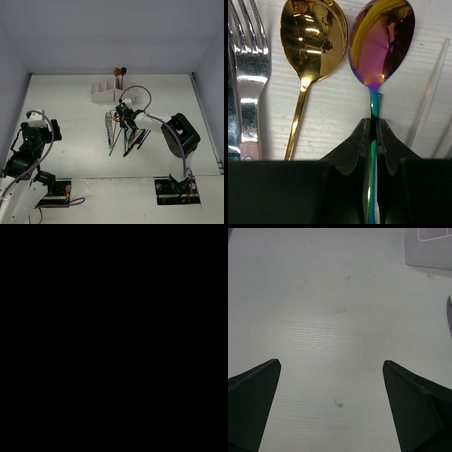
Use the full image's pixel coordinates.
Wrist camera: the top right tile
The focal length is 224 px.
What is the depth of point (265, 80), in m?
0.147
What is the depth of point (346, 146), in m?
0.095
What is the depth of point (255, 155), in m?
0.148
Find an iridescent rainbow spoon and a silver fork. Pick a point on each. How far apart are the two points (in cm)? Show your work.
Iridescent rainbow spoon: at (382, 37), depth: about 12.8 cm
Silver fork: at (247, 54), depth: about 14.3 cm
Gap across the image: about 8.7 cm
Depth gap = 14.3 - 12.8 = 1.5 cm
Total distance = sqrt(gap across the image^2 + depth gap^2) = sqrt(8.7^2 + 1.5^2) = 8.8 cm
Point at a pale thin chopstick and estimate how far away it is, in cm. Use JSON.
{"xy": [431, 85], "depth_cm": 14.8}
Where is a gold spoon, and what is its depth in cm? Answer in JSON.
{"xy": [312, 32], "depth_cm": 12.8}
